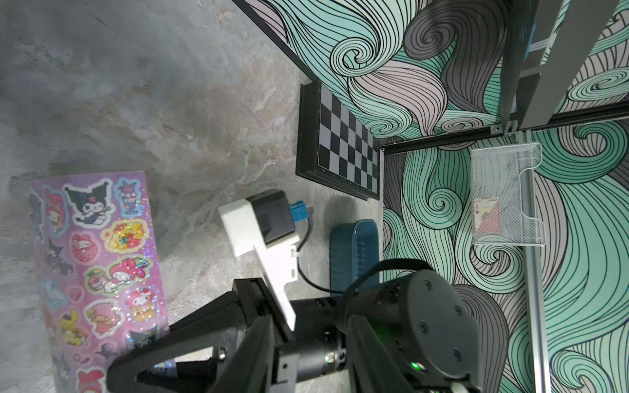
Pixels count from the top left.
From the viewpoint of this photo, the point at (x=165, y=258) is 25 cm away.
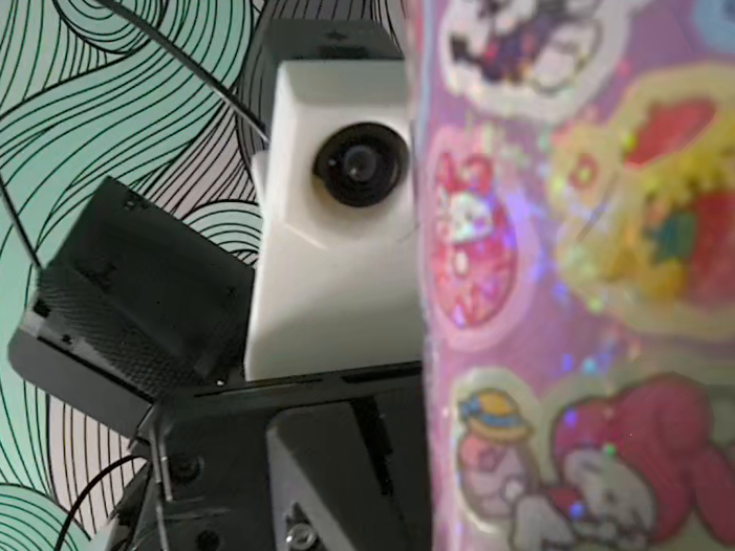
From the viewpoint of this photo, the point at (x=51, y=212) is 73 cm away.
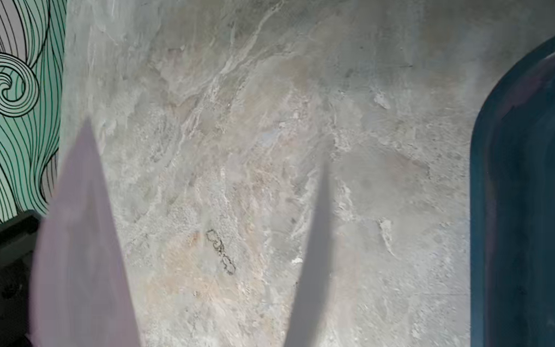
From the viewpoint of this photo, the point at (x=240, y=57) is 37 cm away.
